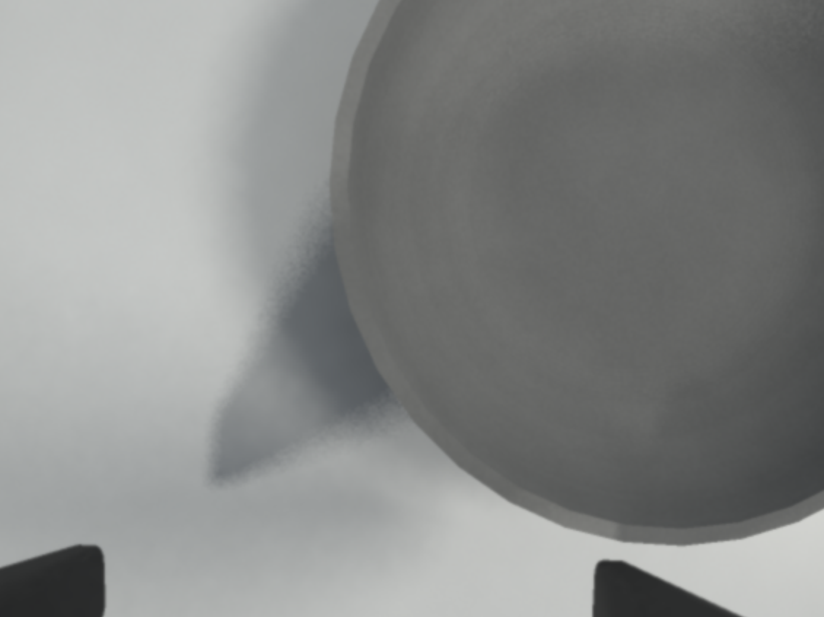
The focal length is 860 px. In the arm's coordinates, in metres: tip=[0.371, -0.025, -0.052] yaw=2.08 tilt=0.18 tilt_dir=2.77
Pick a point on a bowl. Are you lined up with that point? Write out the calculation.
Bowl: pixel (636, 212)
Going straight down, the gripper lands at: (335, 530)
Gap right in the picture ≈ 0.059 m
Gap up in the picture ≈ 0.064 m
Picture right, in the arm's axes = (cos(yaw), sin(yaw)) = (cos(2.08), sin(2.08)) = (-0.487, 0.873)
Picture up, in the arm's axes = (-sin(yaw), cos(yaw)) = (-0.873, -0.487)
Move = gap right * picture right + gap up * picture up = 0.059 * (-0.487, 0.873) + 0.064 * (-0.873, -0.487) = (-0.085, 0.020) m
Goal = tip + move = (0.371, -0.025) + (-0.085, 0.020) = (0.286, -0.005) m
Length of the move = sqrt((-0.085)^2 + 0.020^2) = 0.087 m
Lined up (within 0.02 m)? 0.087 >= 0.02, so no
